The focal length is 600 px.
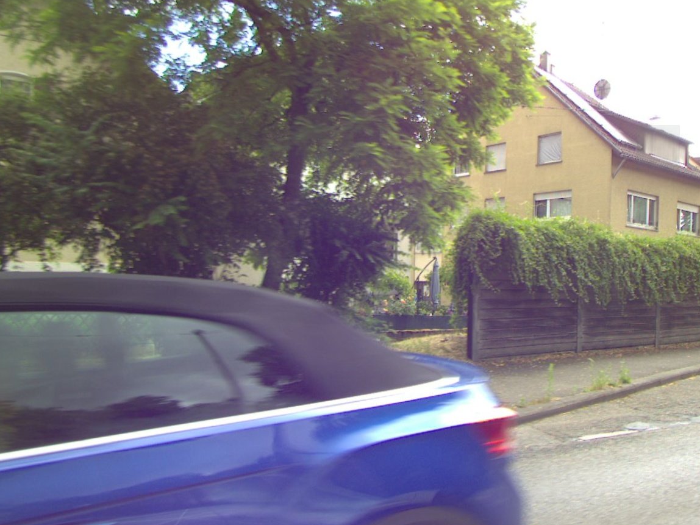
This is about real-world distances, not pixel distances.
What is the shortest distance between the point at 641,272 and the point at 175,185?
10.6 meters

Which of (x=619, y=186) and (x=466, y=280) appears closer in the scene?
(x=466, y=280)

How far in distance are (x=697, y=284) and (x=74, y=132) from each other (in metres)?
13.9

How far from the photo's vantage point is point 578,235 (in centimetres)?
1175

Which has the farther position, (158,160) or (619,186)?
(619,186)

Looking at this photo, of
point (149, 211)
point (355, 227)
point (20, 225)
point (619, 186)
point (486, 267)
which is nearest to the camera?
point (149, 211)

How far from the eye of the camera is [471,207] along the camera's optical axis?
1059 centimetres

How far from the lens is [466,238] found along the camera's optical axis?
1005cm

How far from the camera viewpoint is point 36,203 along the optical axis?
22.7ft

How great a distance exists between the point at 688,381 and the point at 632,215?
62.5ft

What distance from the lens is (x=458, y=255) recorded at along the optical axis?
11.0 meters

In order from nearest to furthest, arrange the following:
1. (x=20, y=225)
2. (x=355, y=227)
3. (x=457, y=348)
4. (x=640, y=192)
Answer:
(x=457, y=348) → (x=20, y=225) → (x=355, y=227) → (x=640, y=192)

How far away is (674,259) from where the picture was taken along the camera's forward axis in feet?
44.9

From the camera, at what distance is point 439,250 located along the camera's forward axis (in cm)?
1108

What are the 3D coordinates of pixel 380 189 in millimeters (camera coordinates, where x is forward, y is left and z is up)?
(9562, -494, 1113)

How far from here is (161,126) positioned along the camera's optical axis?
6.61 metres

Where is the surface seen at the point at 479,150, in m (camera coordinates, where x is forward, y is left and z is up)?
(8.90, -1.93, 1.60)

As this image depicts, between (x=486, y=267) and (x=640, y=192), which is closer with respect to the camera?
(x=486, y=267)

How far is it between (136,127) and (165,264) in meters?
1.75

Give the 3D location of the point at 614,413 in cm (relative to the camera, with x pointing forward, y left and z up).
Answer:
(681, -310, -170)

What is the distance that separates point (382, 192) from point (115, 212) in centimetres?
515

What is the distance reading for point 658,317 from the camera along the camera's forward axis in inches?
551

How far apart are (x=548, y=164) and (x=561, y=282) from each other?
16065 millimetres
